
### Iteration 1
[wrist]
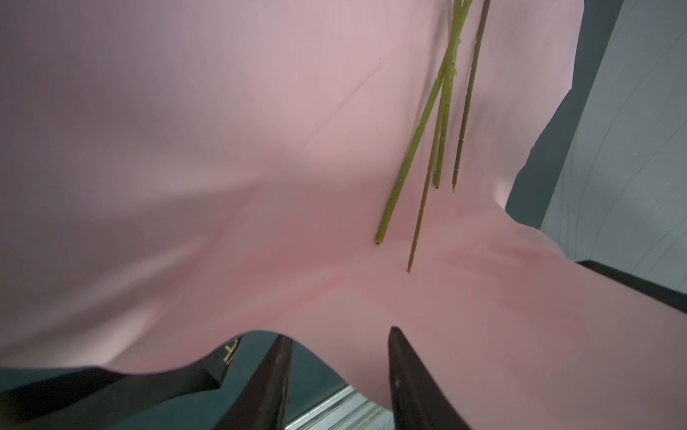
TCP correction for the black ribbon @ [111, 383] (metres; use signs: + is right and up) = (-0.099, -0.021)

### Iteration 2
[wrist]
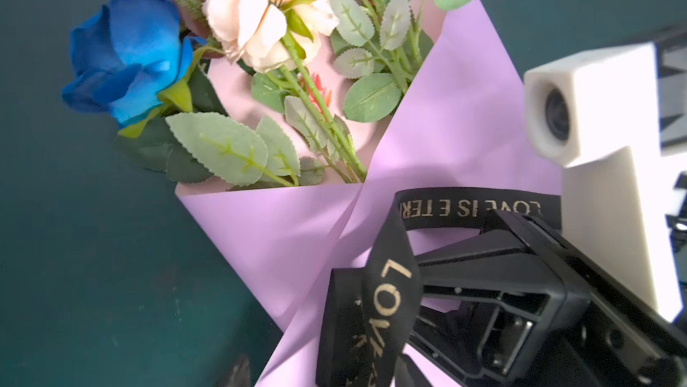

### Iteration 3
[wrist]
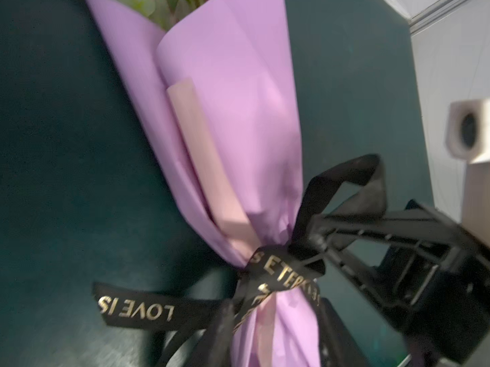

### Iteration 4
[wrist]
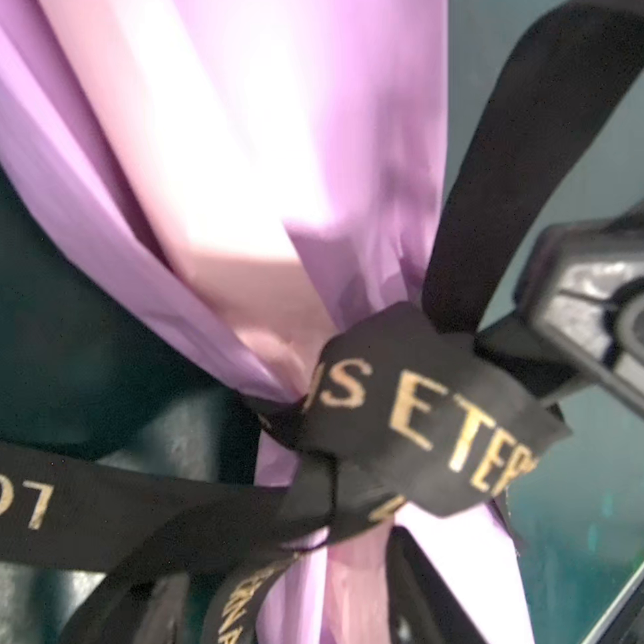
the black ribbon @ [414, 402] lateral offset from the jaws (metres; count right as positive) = 0.022
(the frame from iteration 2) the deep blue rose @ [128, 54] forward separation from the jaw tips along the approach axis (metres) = 0.094
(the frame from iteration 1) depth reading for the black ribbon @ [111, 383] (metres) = 0.103
